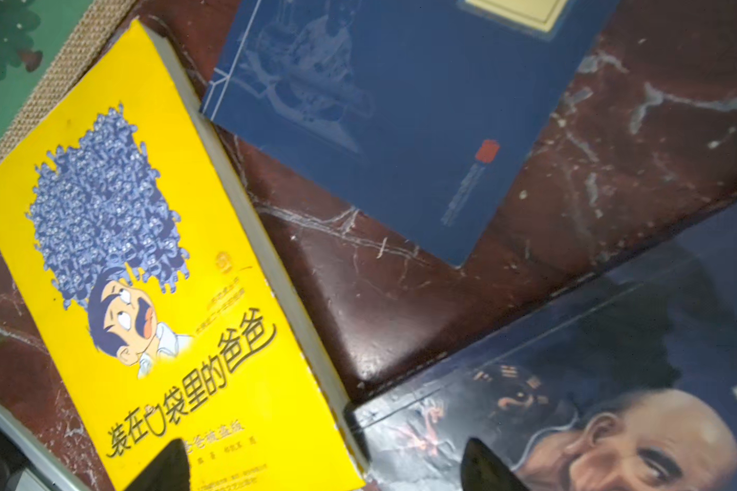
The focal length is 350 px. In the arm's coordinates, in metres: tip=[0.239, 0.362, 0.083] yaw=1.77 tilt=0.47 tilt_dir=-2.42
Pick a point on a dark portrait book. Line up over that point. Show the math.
Dark portrait book: at (618, 437)
Going straight down, the gripper lands at: (361, 360)
Gap right in the image ≈ 0.097 m
Gap up in the image ≈ -0.013 m
Image right, in the arm's axes = (cos(yaw), sin(yaw)) = (cos(1.77), sin(1.77)) = (-0.198, 0.980)
Image up, in the arm's axes = (-sin(yaw), cos(yaw)) = (-0.980, -0.198)
Move = gap right × image right + gap up × image up = 0.097 × (-0.198, 0.980) + (-0.013) × (-0.980, -0.198) = (-0.006, 0.098) m
New position = tip + move = (0.239, 0.362) + (-0.006, 0.098) = (0.233, 0.460) m
Distance to move = √((-0.006)² + 0.098²) = 0.098 m
Already lined up (within 0.02 m)? 0.098 ≥ 0.02, so no
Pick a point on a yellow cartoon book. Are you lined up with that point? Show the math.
Yellow cartoon book: at (166, 284)
Going straight down, the gripper lands at: (361, 360)
Gap right in the image ≈ -0.093 m
Gap up in the image ≈ 0.032 m
Image right, in the arm's axes = (cos(yaw), sin(yaw)) = (cos(1.77), sin(1.77)) = (-0.198, 0.980)
Image up, in the arm's axes = (-sin(yaw), cos(yaw)) = (-0.980, -0.198)
Move = gap right × image right + gap up × image up = -0.093 × (-0.198, 0.980) + 0.032 × (-0.980, -0.198) = (-0.013, -0.097) m
New position = tip + move = (0.239, 0.362) + (-0.013, -0.097) = (0.226, 0.265) m
Distance to move = √((-0.013)² + (-0.097)²) = 0.098 m
Lined up (within 0.02 m)? 0.098 ≥ 0.02, so no
